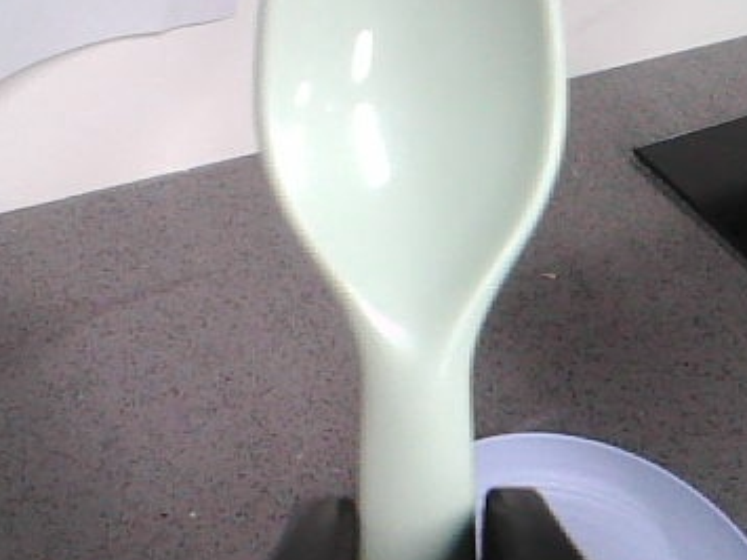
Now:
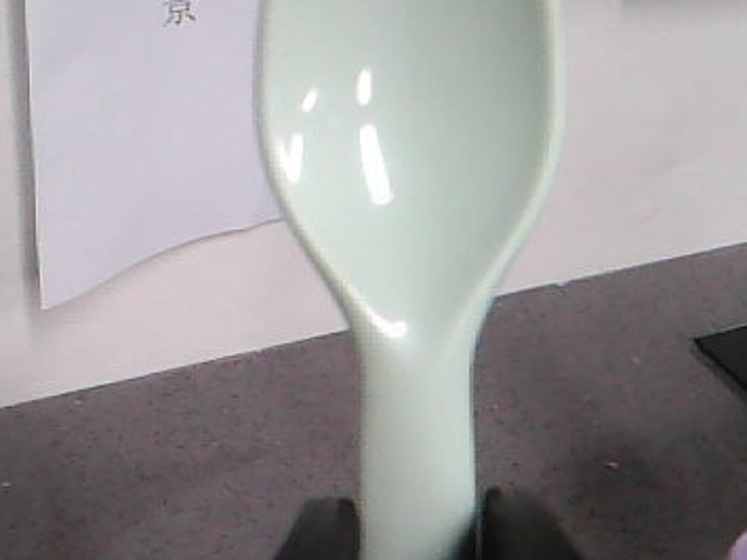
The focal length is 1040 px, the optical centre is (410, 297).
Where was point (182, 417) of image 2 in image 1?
[107, 240]
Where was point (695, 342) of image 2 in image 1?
[635, 152]
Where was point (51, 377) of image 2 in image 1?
out of view
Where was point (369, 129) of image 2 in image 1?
moved
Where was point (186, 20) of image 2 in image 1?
out of view
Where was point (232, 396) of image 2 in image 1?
[159, 218]
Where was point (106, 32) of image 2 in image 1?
out of view
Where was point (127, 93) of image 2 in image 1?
out of view
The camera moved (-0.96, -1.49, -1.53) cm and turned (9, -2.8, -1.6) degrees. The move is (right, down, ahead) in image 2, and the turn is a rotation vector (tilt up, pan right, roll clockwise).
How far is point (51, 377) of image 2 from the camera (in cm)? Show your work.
Match in image 1: out of view, so can't triangulate
Depth ≈ 66.6 cm
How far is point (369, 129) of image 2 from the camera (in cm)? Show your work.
Match in image 1: it moved, so can't triangulate
Depth ≈ 13.2 cm
